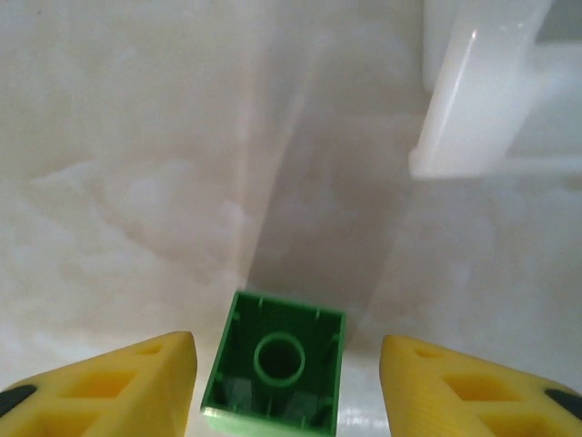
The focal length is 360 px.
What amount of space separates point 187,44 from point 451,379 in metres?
0.111

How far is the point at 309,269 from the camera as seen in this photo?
0.109m

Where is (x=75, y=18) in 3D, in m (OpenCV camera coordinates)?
(-0.064, -0.062, 0.108)

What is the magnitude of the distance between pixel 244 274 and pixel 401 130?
0.064 m

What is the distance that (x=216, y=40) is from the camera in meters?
0.105

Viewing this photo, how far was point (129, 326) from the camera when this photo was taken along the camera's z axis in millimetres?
115

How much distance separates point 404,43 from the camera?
0.102m

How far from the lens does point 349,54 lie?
103mm

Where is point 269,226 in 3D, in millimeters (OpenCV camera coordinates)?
(-5, 1, 109)

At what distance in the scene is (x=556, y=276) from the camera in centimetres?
10.4

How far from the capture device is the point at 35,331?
117 mm

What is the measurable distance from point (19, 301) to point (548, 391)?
14.5 centimetres

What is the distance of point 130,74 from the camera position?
108 mm

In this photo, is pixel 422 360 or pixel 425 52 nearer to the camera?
pixel 422 360

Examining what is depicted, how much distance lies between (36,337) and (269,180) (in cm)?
9.3

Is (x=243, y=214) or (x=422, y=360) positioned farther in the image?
(x=243, y=214)

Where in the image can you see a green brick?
(273, 373)
